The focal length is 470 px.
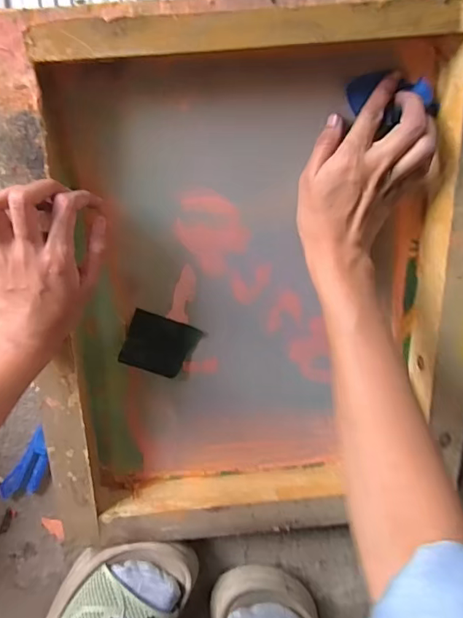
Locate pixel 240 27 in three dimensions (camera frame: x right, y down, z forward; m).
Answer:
(0.007, -0.191, 0.295)

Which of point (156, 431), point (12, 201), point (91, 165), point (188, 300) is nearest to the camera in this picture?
point (12, 201)

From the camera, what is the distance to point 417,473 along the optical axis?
32.9 centimetres

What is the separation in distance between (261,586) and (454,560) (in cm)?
28.8

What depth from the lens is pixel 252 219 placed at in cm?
39.5

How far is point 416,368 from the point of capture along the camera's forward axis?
48.1 centimetres

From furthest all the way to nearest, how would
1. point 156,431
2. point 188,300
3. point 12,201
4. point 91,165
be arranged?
point 156,431, point 188,300, point 91,165, point 12,201

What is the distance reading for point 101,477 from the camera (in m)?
0.496

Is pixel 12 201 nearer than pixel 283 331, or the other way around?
pixel 12 201

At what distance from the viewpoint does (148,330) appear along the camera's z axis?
42.9cm

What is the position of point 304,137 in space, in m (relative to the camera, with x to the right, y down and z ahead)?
(0.059, -0.139, 0.371)

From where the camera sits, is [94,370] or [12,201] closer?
[12,201]

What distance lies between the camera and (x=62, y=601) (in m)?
0.506

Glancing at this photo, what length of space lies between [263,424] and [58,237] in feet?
0.945

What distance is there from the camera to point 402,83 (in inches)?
14.53

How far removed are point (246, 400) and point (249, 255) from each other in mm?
153

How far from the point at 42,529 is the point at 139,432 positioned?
15.2cm

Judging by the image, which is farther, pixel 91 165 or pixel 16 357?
pixel 91 165

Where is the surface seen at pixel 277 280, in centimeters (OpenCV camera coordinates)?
(3.9, -2.8, 42.6)

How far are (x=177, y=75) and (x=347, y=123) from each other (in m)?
0.139

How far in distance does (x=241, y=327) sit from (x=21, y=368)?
198 millimetres

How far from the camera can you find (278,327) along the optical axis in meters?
0.451

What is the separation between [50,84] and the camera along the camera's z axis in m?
0.312
